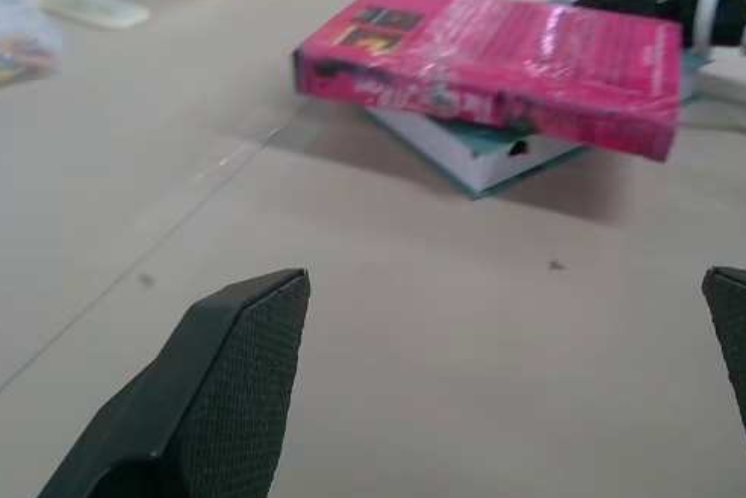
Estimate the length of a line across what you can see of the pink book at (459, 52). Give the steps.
Real span ≈ 22.9 cm
Edge pixels: (322, 27), (680, 94)
Span in pixels = √((680 − 322)² + (94 − 27)²) = 364 px
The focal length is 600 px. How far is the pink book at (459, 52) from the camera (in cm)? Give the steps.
Distance = focal length × real span ÷ span in pixels = 600 × 22.9 ÷ 364 = 37.7 cm
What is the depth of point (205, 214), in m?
0.33
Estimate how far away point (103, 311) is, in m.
0.27
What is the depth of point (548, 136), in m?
0.37
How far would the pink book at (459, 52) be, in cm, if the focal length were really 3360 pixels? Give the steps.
Distance = focal length × real span ÷ span in pixels = 3360 × 22.9 ÷ 364 = 211.4 cm
